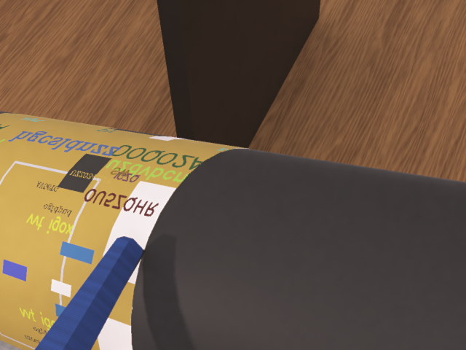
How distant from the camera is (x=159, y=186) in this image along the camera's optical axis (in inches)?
8.37

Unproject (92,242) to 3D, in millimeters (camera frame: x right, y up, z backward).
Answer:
(-41, -20, -213)

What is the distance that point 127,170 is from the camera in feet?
0.734

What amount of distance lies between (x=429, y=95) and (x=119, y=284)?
174.4 centimetres

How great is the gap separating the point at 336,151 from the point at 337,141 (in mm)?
31

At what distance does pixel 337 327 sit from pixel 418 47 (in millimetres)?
1864

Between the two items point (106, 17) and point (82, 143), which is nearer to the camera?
point (82, 143)

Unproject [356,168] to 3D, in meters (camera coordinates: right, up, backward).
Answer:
(0.034, 0.002, -0.203)

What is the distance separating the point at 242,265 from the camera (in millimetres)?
184

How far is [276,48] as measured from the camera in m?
1.692

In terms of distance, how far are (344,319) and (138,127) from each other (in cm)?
166.9

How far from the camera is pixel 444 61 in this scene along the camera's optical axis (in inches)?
74.91

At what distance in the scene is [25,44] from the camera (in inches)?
77.91

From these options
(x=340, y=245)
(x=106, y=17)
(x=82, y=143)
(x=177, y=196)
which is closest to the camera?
(x=340, y=245)

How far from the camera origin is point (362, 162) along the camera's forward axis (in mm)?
1730

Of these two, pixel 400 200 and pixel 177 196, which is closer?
pixel 400 200

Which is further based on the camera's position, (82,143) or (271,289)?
(82,143)

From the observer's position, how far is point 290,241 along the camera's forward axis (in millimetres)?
181

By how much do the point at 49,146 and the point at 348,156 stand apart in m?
1.529

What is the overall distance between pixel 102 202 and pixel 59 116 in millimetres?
1671

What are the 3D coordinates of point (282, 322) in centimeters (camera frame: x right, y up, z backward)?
(1.2, -3.5, -17.4)

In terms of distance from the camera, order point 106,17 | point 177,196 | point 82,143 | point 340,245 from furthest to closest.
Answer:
point 106,17, point 82,143, point 177,196, point 340,245

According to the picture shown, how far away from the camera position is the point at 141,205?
0.210m
